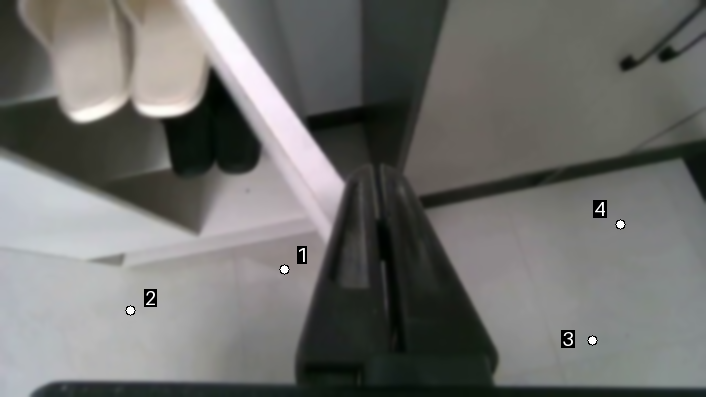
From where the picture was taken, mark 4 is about 103.1 cm away.
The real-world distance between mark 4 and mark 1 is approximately 98.1 cm.
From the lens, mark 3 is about 95.4 cm away.
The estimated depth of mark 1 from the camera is 102.6 cm.
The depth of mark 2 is 101.2 cm.
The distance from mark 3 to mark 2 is 127.7 cm.
